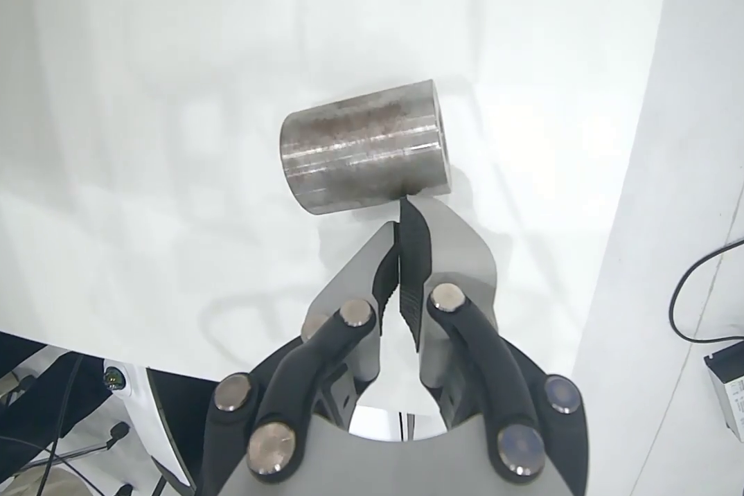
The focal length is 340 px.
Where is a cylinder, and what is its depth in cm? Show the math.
Location: (368, 150)
Edge pixels: (282, 163), (444, 135)
Span in the image = sqrt((444 - 282)^2 + (163 - 135)^2) = 164 px
Actual span ≈ 6.0 cm
Depth = focal length * actual span / span in the image = 340 * 6.0 / 164 = 12.4 cm
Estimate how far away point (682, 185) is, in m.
0.66
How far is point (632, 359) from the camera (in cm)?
80.8
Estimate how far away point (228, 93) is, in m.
0.14
